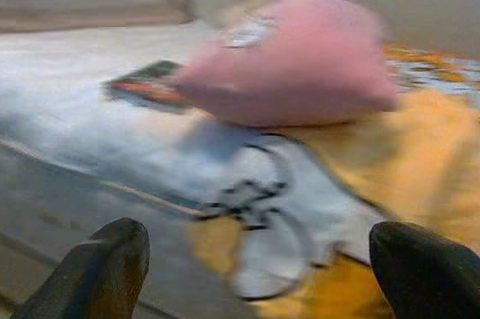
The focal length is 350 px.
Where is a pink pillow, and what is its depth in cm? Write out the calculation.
Position in the image: (302, 64)
Edge pixels: (187, 66), (383, 59)
Span in pixels = sqrt((383 - 187)^2 + (66 - 59)^2) = 196 px
Physical span ≈ 23.2 cm
Depth = focal length * physical span / span in pixels = 350 * 23.2 / 196 = 41.4 cm
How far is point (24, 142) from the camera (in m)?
0.601
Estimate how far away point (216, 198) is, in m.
0.454
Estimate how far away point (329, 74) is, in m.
0.372
